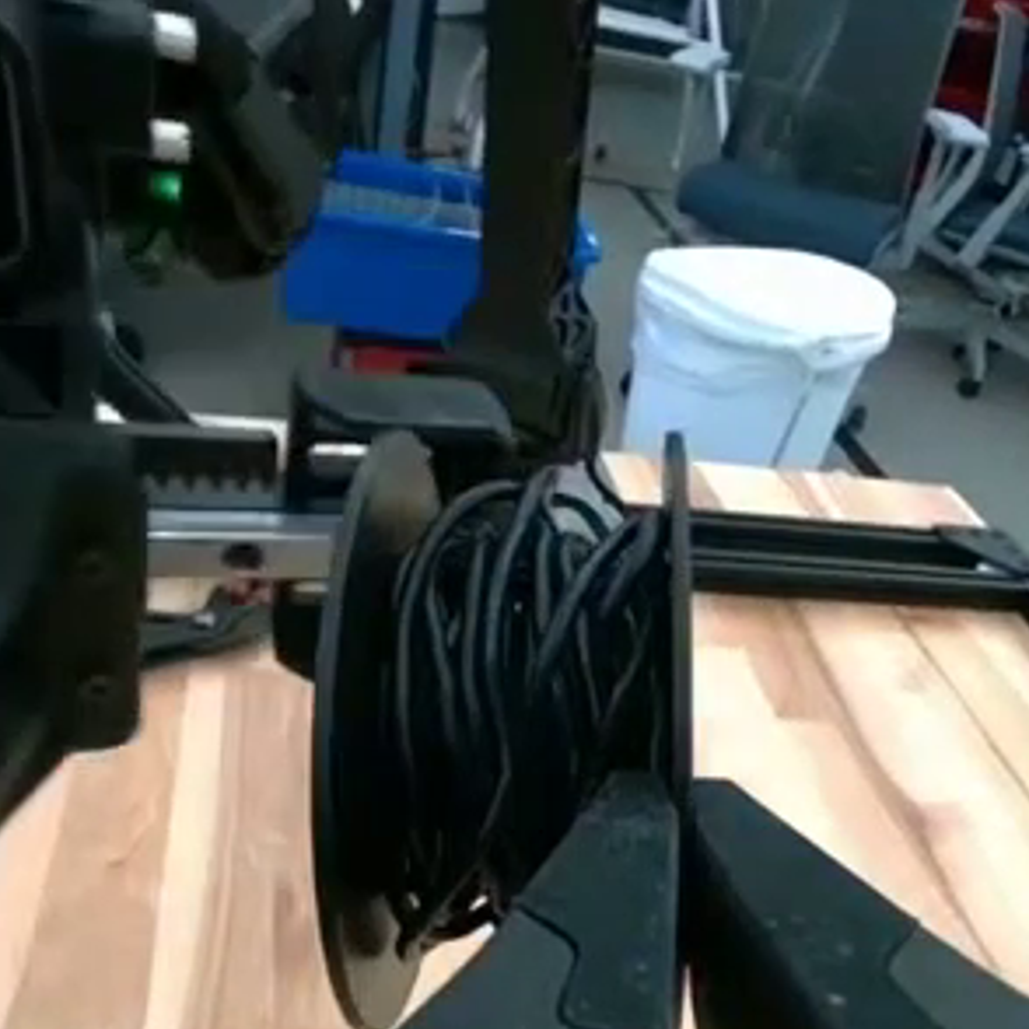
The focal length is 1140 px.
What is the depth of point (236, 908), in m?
0.447
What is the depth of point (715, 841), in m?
0.089
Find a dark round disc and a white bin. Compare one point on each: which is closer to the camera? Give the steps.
Dark round disc: at (393, 509), depth ≈ 13.0 cm
White bin: at (764, 320), depth ≈ 174.8 cm
Compare the depths: 13.0 < 174.8
Closer: dark round disc
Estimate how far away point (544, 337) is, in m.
0.611
